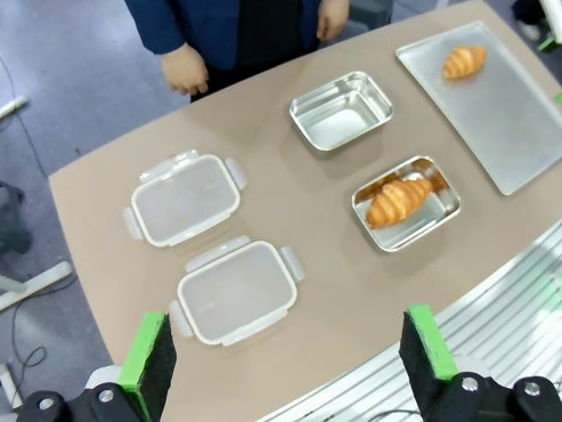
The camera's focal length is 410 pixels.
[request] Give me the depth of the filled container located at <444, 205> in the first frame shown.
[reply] around 0.744 m
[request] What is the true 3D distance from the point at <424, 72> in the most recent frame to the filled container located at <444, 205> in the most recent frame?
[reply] around 0.327 m
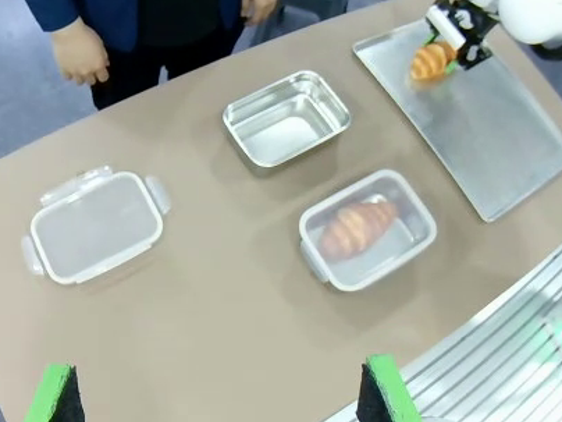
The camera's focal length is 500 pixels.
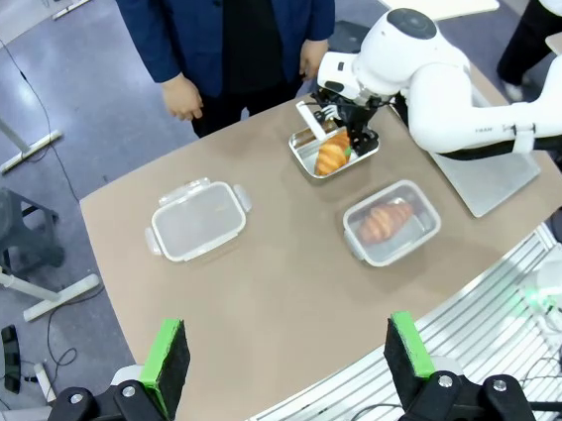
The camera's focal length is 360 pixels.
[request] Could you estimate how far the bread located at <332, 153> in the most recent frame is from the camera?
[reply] around 0.767 m
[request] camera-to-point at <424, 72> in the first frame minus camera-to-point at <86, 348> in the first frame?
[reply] around -0.626 m
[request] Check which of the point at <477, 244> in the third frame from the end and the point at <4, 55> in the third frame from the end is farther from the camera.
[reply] the point at <4, 55> in the third frame from the end
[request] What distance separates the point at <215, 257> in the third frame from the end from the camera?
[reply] around 0.717 m
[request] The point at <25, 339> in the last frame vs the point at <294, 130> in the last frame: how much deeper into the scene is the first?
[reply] around 0.605 m
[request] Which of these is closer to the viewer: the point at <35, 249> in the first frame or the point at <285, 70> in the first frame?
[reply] the point at <285, 70> in the first frame
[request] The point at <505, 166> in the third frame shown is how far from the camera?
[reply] around 0.826 m
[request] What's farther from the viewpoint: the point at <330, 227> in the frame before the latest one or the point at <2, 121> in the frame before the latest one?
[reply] the point at <2, 121> in the frame before the latest one
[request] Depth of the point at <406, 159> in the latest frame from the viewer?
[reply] around 0.823 m
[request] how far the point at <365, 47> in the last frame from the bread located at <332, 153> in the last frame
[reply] around 0.310 m
